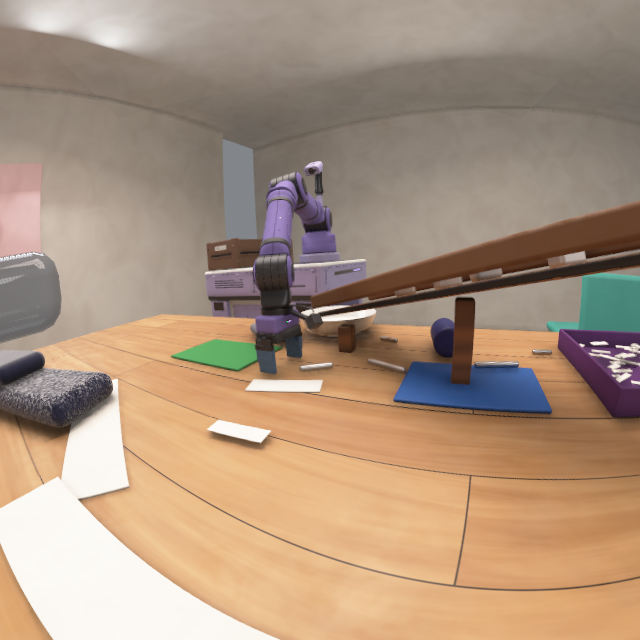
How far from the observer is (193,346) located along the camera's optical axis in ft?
2.782

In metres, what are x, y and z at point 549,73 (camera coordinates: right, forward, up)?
(2.397, 1.652, 2.575)

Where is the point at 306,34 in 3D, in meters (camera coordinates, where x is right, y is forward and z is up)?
(-0.114, 1.695, 2.421)

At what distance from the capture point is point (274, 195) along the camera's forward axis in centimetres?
72.5

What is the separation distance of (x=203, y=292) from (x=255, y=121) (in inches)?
96.99

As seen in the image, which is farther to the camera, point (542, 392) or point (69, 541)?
point (542, 392)

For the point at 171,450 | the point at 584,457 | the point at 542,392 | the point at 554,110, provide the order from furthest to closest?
the point at 554,110, the point at 542,392, the point at 171,450, the point at 584,457

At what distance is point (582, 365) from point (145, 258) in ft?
11.334

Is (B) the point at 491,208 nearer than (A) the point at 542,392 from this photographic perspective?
No

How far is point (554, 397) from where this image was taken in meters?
0.378

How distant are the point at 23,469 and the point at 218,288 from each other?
4.088ft

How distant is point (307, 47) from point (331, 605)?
319.1 centimetres

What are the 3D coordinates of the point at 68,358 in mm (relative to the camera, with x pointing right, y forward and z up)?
(-857, 754, -131)

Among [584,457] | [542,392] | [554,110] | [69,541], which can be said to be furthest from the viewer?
[554,110]

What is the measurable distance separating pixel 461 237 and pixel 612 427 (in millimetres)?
3632

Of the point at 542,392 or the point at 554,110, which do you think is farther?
the point at 554,110

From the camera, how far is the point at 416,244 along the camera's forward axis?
3.684m

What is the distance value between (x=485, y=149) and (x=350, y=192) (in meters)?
1.977

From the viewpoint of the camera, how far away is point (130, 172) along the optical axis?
2.449 meters

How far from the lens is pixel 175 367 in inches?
26.29

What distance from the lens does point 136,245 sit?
2.667 metres

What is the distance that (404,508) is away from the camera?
23.7cm

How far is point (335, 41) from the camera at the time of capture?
181.1 cm
